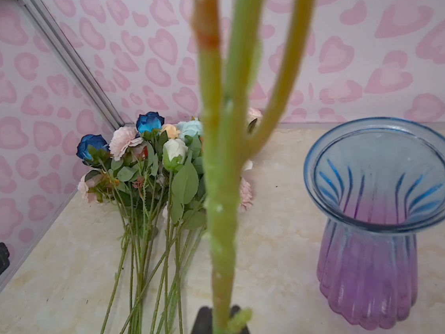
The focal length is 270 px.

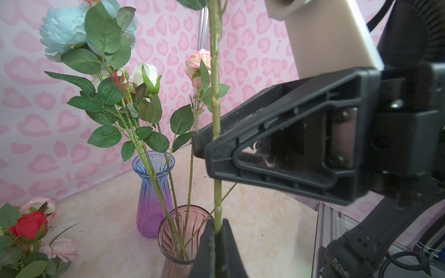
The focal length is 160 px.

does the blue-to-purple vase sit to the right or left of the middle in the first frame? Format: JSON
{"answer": "right"}
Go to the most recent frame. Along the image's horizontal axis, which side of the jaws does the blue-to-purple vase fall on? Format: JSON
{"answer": "left"}
